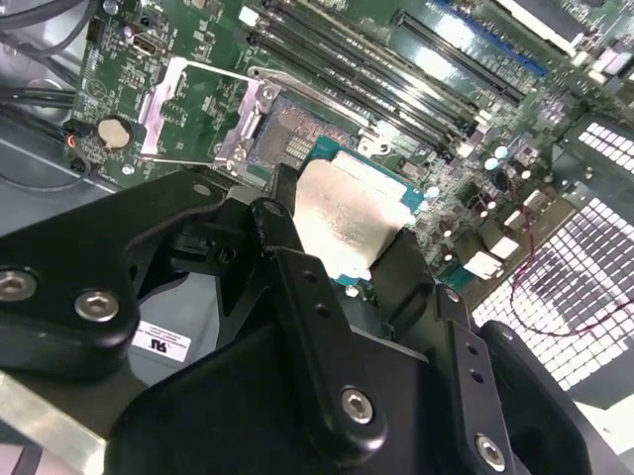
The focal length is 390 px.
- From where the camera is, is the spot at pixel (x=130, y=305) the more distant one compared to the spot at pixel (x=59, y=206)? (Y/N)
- N
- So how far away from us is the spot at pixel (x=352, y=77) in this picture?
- I'd estimate 9.3 inches.
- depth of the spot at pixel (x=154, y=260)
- 3.8 inches.
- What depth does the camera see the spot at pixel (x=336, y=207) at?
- About 5.6 inches from the camera.
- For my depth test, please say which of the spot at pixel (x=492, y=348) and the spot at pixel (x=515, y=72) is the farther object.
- Looks like the spot at pixel (x=515, y=72).
